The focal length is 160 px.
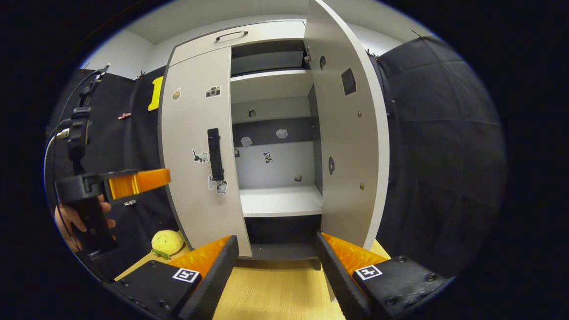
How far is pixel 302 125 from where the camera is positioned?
0.55 metres

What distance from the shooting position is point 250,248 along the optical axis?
0.36m

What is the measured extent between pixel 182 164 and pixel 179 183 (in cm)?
5.8

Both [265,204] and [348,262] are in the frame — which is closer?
[348,262]

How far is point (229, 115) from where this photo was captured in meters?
0.31

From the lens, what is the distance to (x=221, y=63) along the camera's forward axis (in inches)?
11.45

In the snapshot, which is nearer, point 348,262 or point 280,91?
point 348,262

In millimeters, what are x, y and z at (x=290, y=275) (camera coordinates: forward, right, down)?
(355, 26, 401)

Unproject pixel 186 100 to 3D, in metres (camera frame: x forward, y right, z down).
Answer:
(0.301, -0.235, -0.170)

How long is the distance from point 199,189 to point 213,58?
382 millimetres

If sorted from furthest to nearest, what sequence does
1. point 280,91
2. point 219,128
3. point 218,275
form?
1. point 280,91
2. point 219,128
3. point 218,275

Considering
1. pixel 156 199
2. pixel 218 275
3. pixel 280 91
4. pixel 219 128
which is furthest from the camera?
pixel 156 199

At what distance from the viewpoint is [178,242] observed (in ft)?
1.46

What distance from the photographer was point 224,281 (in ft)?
0.25

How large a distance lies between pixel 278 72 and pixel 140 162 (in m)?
0.88

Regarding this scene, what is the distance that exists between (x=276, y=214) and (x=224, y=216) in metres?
0.13

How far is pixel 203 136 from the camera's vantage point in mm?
315

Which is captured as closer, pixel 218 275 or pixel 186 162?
pixel 218 275

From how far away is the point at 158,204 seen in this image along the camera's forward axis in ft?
2.23

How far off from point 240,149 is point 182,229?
15.01 inches

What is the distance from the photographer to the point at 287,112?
1.788ft

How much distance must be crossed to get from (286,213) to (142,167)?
2.795 feet

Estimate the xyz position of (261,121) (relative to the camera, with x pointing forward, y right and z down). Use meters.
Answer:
(0.550, -0.082, -0.161)
